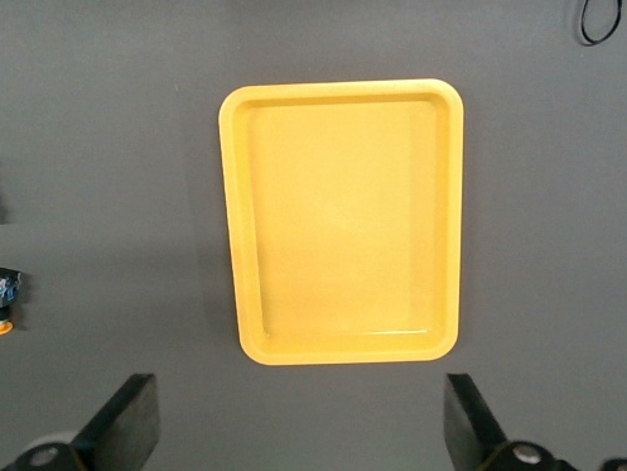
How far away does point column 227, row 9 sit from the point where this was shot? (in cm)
52.5cm

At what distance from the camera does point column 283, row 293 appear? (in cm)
61.0cm

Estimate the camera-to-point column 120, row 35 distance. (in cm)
53.8cm

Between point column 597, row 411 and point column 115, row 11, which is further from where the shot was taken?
point column 597, row 411

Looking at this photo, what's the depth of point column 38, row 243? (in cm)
61.1cm

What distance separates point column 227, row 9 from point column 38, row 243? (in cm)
36.7cm

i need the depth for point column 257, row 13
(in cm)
52.5cm

